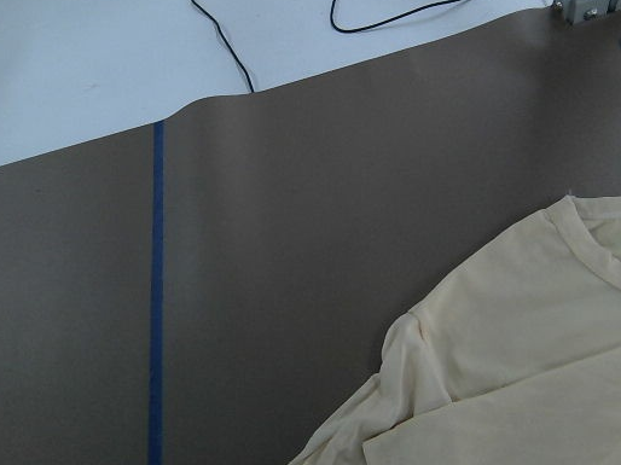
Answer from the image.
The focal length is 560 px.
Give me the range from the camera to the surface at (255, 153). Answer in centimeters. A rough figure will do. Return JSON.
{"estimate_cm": 48}
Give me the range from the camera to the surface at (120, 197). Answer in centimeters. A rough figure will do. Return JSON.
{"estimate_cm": 50}
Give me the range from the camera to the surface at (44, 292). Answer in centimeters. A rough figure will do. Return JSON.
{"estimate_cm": 47}
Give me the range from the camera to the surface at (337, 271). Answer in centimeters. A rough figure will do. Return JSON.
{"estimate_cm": 41}
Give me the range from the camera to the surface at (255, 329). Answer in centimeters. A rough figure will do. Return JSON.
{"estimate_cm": 40}
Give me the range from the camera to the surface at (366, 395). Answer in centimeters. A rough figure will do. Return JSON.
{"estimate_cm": 36}
